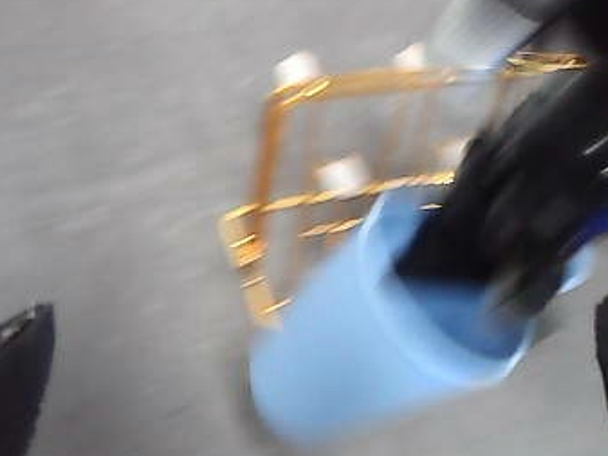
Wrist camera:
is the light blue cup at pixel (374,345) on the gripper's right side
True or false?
true

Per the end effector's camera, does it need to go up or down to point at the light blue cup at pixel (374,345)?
down

